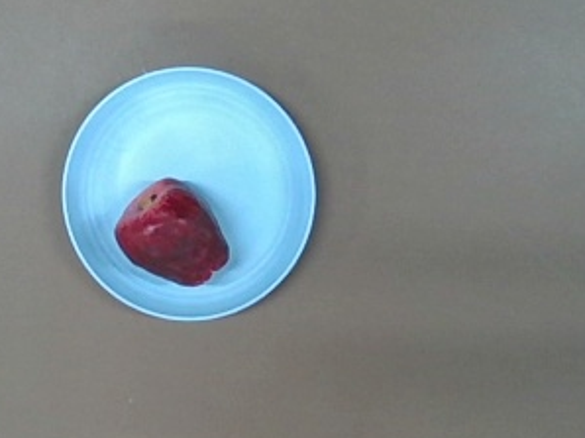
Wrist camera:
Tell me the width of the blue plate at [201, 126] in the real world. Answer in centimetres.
20.0 cm
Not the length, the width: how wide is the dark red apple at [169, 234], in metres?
0.082 m
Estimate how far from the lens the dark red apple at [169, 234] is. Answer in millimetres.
558 mm
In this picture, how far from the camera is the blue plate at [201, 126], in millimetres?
606 mm
